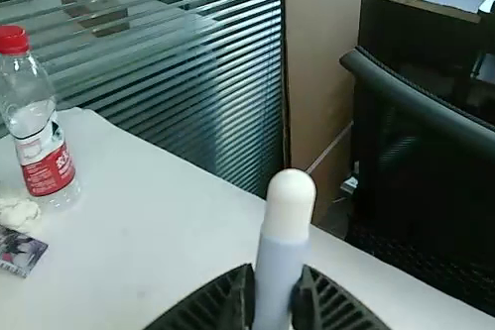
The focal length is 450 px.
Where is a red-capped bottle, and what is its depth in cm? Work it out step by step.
Pixel: (25, 92)
Edge pixels: (6, 26), (56, 207)
Apparent size = sqrt((56 - 6)**2 + (207 - 26)**2) = 188 px
Real size ~ 20.9 cm
Depth = focal length * real size / apparent size = 450 * 20.9 / 188 = 50.0 cm
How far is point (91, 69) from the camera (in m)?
0.793
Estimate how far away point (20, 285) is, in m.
0.478
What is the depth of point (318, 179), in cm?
146.4
